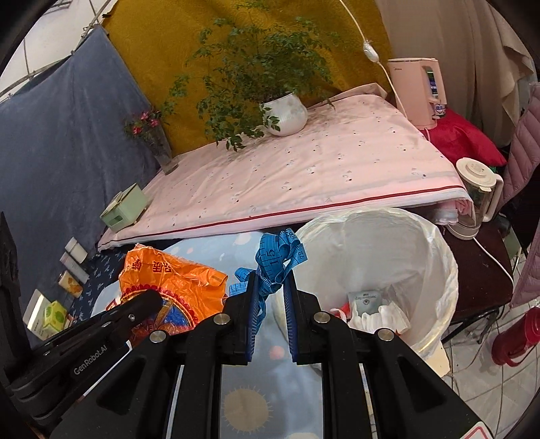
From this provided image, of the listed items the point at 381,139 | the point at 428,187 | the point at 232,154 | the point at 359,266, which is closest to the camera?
the point at 428,187

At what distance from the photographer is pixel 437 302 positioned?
17.6 cm

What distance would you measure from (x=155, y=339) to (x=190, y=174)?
0.86 metres

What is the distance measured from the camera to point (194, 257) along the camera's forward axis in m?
0.44

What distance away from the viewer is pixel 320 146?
0.52 meters

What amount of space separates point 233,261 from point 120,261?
642 mm

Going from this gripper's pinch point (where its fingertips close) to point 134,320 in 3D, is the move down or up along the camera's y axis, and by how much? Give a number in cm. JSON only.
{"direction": "down", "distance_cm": 2.7}

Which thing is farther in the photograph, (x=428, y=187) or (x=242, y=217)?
(x=242, y=217)

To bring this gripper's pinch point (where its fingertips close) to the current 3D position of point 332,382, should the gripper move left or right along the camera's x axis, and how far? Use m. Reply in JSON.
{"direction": "right", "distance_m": 0.017}

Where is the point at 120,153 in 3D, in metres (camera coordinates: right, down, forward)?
(-0.878, -0.431, 0.934)

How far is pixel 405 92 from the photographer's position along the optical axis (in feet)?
1.49

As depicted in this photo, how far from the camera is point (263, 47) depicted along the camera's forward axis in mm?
498

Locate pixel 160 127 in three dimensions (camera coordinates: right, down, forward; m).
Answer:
(-0.635, -0.568, 0.979)

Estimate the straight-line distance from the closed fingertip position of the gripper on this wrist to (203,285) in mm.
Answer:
65

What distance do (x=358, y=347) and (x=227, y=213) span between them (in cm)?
39.9

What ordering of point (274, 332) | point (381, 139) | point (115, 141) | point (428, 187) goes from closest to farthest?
1. point (274, 332)
2. point (428, 187)
3. point (381, 139)
4. point (115, 141)

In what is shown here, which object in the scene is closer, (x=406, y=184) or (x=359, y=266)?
(x=406, y=184)

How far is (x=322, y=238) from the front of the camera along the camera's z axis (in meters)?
0.34

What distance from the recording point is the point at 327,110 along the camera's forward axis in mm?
739

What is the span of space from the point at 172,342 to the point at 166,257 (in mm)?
108

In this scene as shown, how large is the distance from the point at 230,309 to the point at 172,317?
0.09 metres

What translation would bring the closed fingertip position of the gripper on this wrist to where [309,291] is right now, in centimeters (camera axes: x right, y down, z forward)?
(6.7, 7.9, 22.9)

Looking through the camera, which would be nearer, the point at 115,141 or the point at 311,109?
the point at 311,109

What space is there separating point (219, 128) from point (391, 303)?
637mm

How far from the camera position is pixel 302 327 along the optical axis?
0.07m

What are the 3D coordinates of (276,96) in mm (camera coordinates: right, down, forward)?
(18, -473, 652)

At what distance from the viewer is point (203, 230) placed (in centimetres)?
46.7
